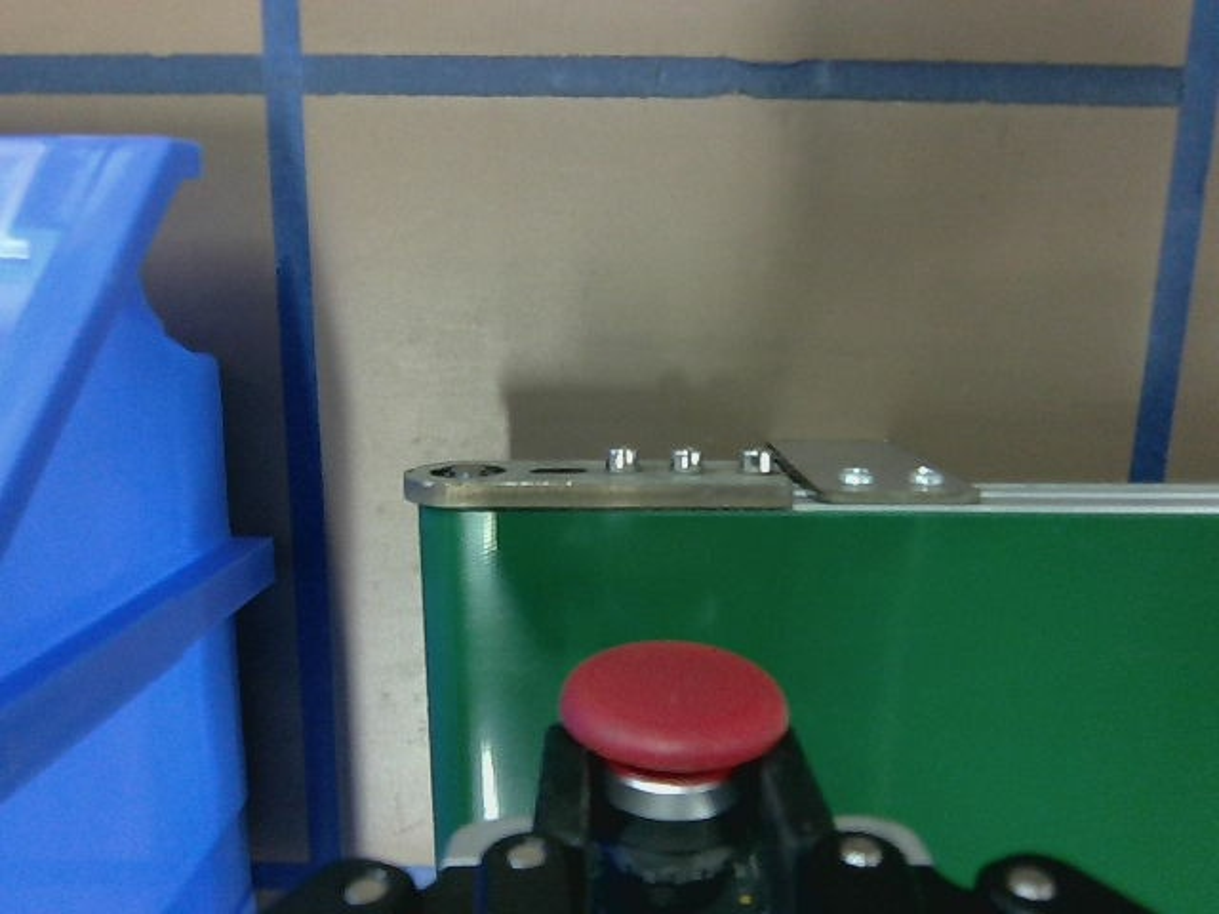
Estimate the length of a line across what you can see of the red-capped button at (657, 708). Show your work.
Actual size ≈ 3.8 cm
Edge pixels: (560, 708), (787, 708)
Apparent size = 787 − 560 = 227 px
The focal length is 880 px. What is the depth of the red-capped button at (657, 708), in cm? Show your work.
Depth = focal length × actual size / apparent size = 880 × 3.8 / 227 = 14.7 cm
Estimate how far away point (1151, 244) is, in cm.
23.6
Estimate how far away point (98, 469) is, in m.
0.182
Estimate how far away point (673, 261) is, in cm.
24.0
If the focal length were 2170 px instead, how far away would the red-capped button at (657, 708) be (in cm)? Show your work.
Depth = focal length × actual size / apparent size = 2170 × 3.8 / 227 = 36.3 cm
